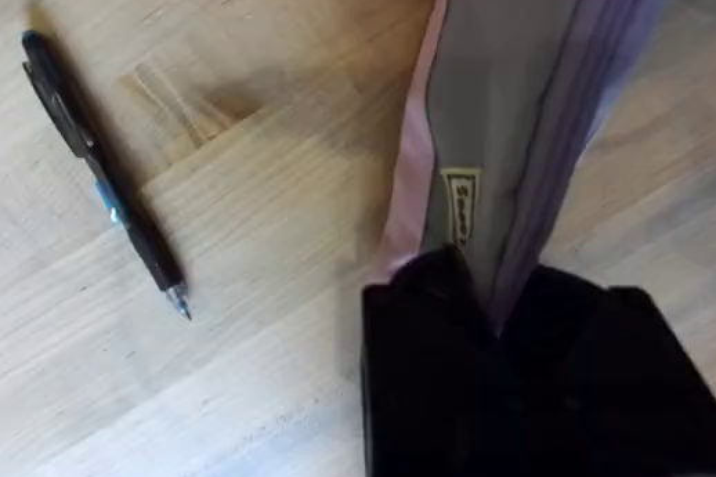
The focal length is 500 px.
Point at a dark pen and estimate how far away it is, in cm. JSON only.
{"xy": [57, 90], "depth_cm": 22.7}
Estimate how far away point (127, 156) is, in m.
0.242
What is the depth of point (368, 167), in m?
0.247
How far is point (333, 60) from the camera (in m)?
0.238
